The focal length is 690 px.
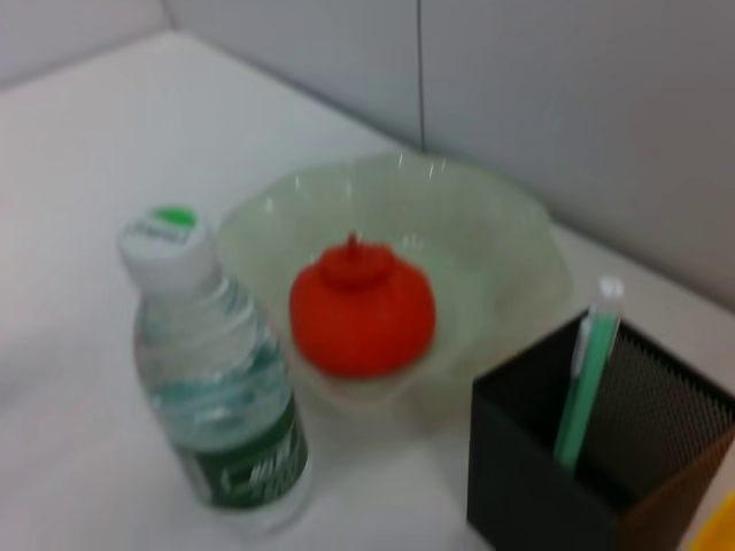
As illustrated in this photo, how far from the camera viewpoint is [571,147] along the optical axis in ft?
1.57

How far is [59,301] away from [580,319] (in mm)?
358

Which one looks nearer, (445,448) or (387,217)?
(445,448)

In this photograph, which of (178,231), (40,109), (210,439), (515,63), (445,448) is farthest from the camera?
(40,109)

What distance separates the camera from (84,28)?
2.493 ft

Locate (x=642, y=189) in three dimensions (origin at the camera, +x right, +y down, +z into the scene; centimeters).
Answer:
(17.3, -5.7, 45.4)

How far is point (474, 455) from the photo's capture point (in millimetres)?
296

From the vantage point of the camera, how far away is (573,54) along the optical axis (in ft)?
1.44

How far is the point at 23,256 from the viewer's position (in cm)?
52.1

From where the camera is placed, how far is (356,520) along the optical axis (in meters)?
0.35

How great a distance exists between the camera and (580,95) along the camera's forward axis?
17.76 inches

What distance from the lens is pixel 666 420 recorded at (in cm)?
29.4

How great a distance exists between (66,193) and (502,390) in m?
0.44

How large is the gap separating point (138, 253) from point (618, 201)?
13.57 inches

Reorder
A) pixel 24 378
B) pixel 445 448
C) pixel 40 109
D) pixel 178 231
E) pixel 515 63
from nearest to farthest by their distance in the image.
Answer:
pixel 178 231, pixel 445 448, pixel 24 378, pixel 515 63, pixel 40 109

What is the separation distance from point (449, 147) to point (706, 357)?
0.26 meters

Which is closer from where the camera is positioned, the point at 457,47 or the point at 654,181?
the point at 654,181

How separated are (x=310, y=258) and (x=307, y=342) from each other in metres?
0.10

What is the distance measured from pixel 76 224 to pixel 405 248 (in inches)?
10.29

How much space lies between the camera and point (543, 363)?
29.1 centimetres

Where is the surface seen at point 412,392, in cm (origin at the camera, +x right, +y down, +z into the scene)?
(2.2, 6.7, 40.4)

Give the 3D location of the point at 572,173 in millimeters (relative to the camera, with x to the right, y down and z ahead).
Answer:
(138, -73, 491)

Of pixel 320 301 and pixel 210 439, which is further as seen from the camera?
pixel 320 301
